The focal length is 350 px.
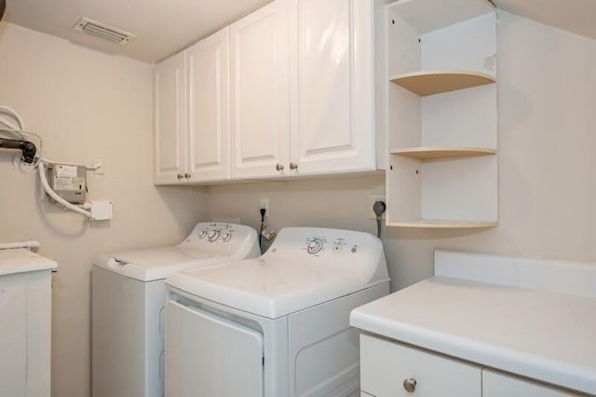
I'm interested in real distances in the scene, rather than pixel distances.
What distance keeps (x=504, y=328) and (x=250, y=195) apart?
172 centimetres

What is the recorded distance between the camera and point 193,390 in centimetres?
139

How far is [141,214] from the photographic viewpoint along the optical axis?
2379 mm

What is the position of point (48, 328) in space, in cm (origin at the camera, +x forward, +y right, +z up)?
(144, -102, -53)

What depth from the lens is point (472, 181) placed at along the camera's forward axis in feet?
4.66

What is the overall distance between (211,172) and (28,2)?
117 cm

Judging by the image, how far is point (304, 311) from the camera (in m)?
1.21

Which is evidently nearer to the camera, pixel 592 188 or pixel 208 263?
pixel 592 188

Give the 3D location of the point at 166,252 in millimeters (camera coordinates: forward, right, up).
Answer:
(2174, -814, -331)

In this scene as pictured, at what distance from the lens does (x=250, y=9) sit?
1.76 metres

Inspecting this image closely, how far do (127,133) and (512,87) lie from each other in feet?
7.16

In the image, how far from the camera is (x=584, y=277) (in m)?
1.17

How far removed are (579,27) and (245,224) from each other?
1.92 m

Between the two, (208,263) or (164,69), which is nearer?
(208,263)

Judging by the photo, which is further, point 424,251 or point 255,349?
point 424,251

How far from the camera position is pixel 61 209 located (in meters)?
2.05

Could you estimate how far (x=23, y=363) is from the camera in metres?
1.39

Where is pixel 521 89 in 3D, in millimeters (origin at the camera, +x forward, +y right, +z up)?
(1326, 844, 409)

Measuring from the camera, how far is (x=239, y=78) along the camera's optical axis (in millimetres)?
1820

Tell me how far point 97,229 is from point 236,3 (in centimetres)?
156

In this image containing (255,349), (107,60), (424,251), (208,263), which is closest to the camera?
(255,349)

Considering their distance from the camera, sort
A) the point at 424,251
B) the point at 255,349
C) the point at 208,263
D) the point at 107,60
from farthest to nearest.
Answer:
the point at 107,60, the point at 208,263, the point at 424,251, the point at 255,349

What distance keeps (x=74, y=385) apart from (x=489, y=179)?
2473mm
